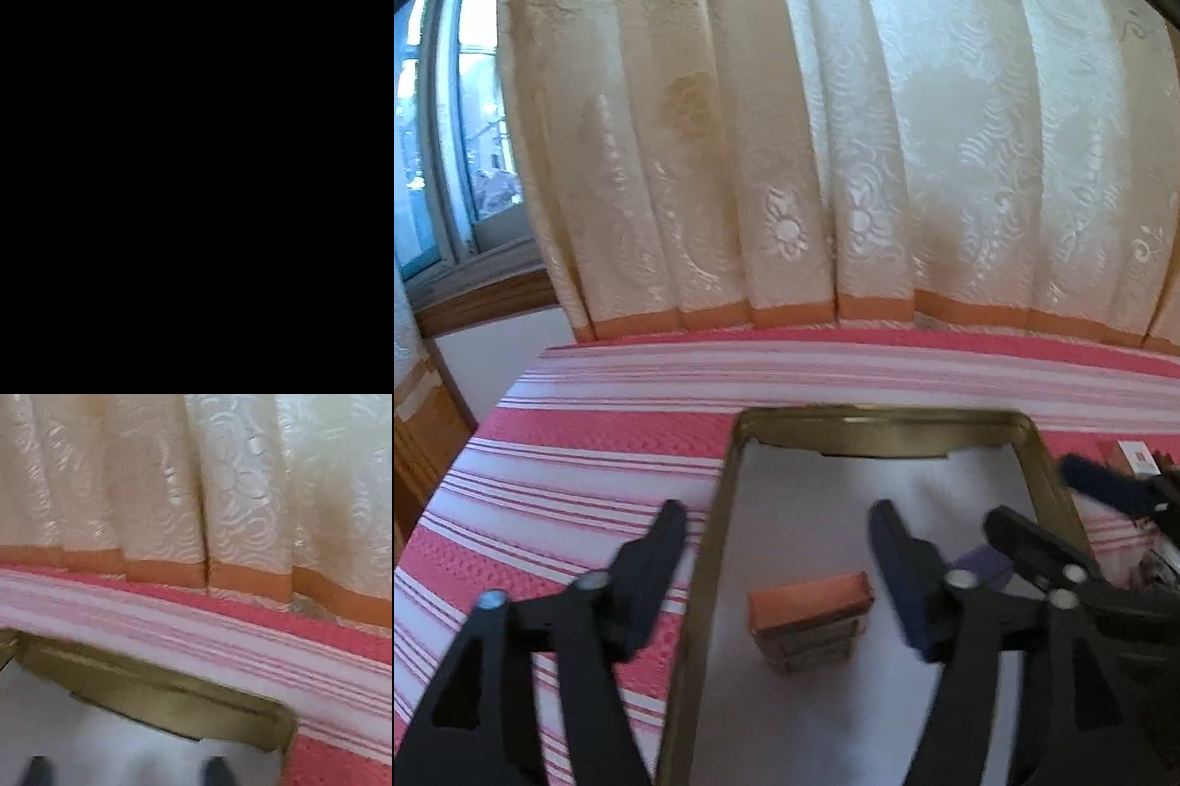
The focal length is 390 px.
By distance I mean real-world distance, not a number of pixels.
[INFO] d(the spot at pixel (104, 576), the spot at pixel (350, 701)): 306 mm
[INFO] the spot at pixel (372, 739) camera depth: 231 mm
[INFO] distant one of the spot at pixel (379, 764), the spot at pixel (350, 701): the spot at pixel (350, 701)
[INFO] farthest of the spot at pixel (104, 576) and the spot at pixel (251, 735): the spot at pixel (104, 576)
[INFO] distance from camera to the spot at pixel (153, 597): 406 mm
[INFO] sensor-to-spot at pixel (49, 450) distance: 391 mm
